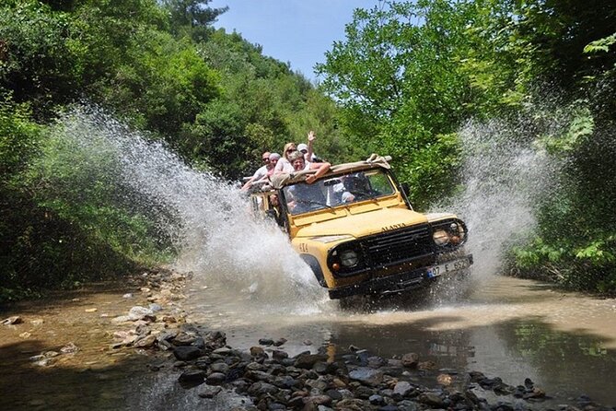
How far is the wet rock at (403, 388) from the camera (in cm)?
447.3
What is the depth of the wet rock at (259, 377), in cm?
494.9
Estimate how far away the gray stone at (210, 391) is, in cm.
470.7
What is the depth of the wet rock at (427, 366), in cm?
518.6
